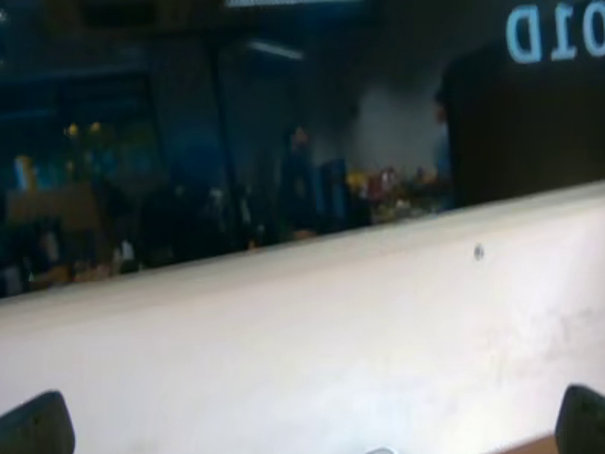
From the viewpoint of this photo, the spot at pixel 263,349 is 68 cm away.
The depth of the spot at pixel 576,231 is 79 cm.
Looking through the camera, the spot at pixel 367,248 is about 71 cm away.
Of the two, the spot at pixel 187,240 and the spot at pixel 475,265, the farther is the spot at pixel 475,265.
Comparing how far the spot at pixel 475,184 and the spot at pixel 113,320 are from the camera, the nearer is the spot at pixel 113,320.
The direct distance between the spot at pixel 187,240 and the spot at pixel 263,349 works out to 18 cm.
